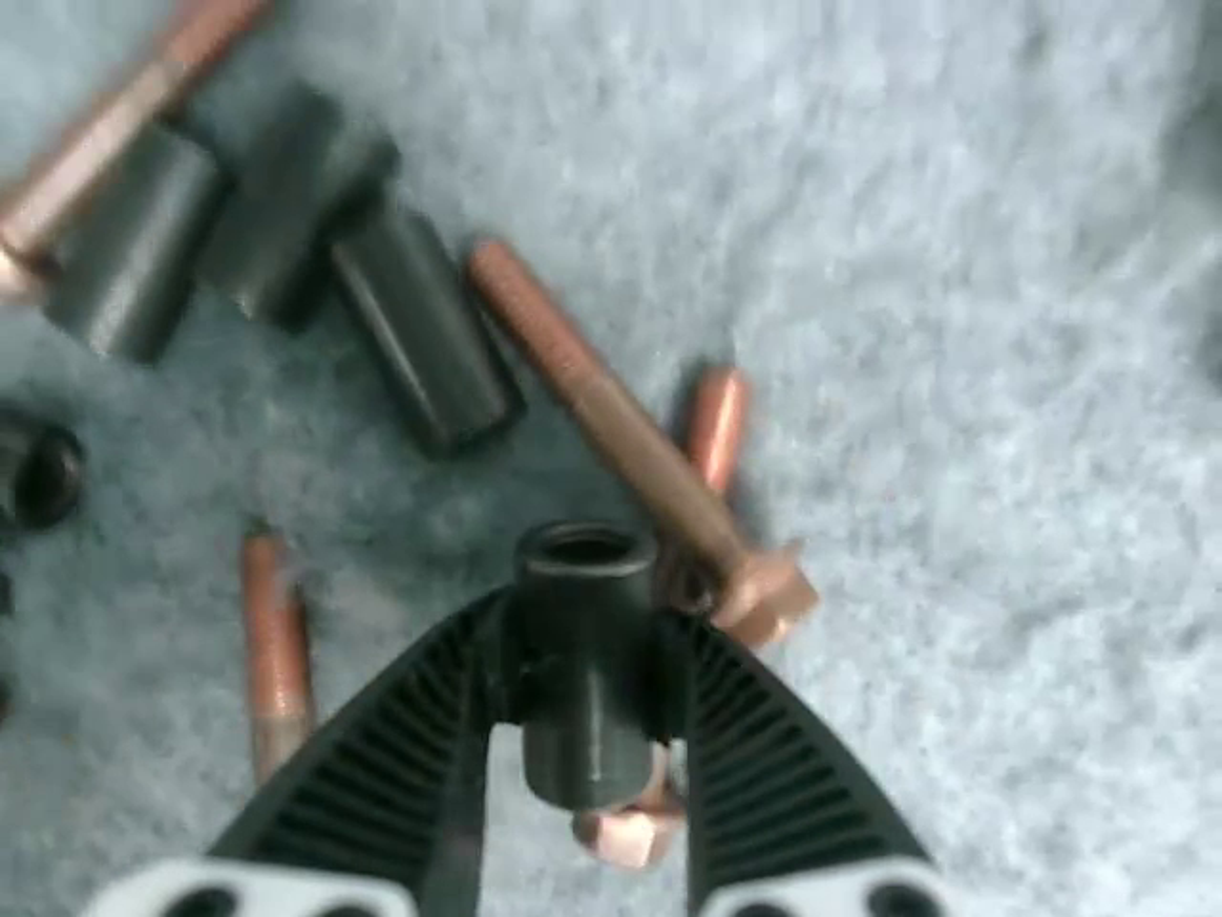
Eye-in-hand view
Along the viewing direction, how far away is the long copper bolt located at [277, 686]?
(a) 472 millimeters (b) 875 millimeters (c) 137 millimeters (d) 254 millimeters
c
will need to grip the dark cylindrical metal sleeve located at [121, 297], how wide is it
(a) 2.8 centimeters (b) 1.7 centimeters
b
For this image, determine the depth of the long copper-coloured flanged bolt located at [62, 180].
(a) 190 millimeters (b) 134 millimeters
b
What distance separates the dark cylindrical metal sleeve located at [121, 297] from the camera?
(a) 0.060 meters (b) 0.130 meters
b
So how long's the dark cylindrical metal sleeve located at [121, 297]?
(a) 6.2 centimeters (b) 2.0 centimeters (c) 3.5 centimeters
c
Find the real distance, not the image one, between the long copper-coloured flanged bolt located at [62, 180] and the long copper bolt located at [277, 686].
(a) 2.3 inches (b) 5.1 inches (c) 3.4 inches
c
